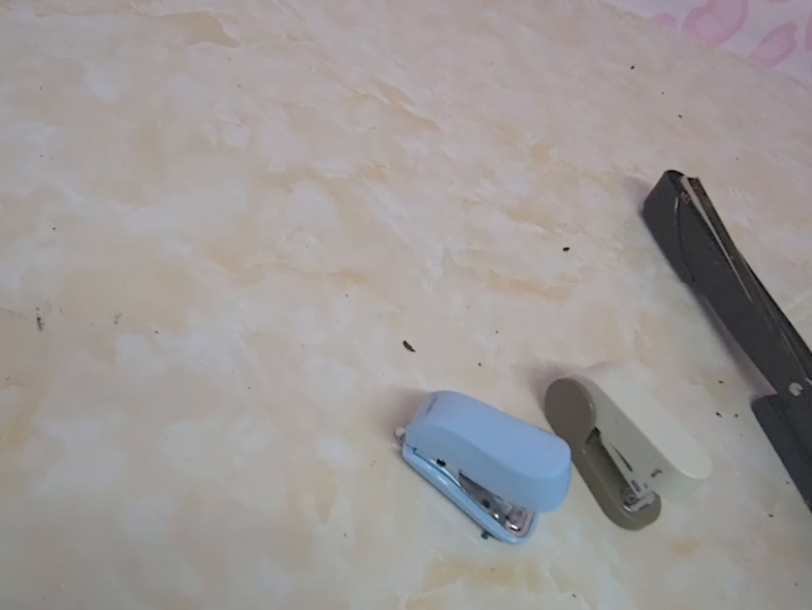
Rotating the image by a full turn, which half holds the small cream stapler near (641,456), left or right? Right.
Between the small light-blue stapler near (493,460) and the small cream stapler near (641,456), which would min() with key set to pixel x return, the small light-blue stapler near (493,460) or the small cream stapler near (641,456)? The small light-blue stapler.
